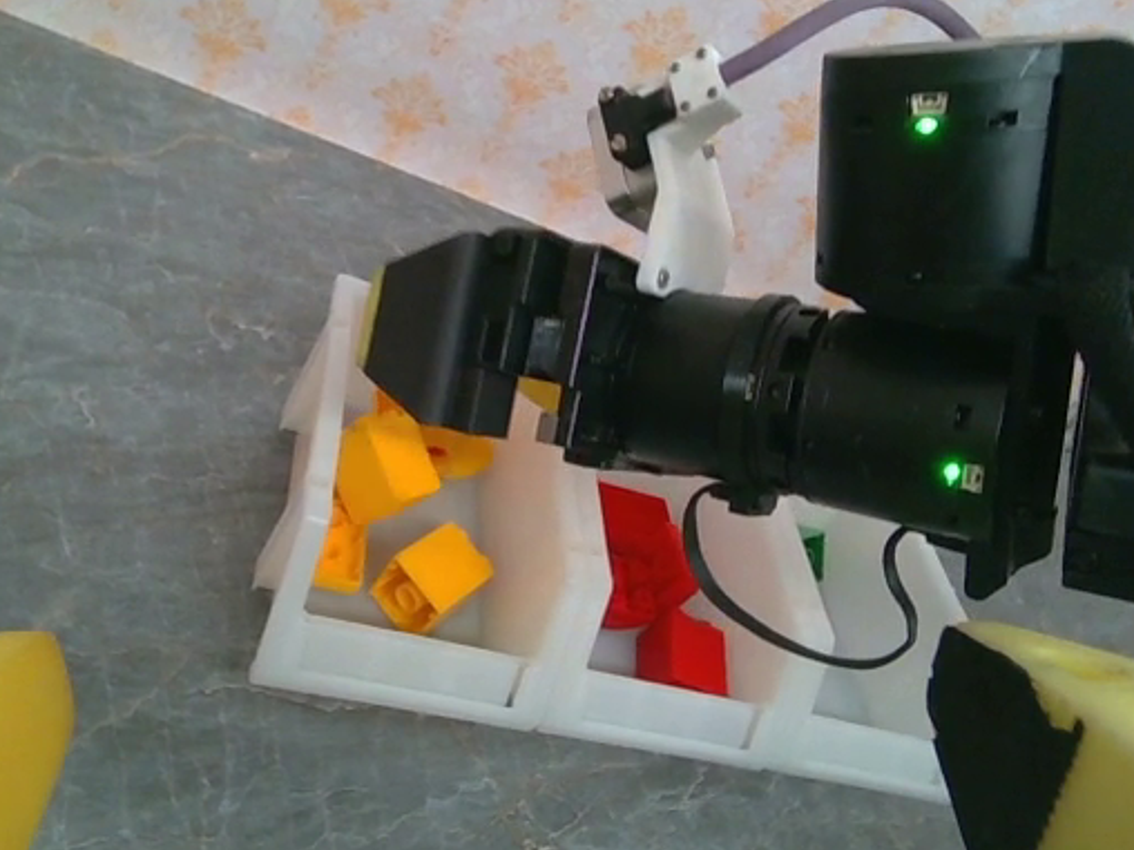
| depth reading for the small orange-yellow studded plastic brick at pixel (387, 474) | 0.386 m |
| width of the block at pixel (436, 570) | 0.034 m |
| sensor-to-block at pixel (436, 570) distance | 0.385 m |
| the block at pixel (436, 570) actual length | 0.049 m |
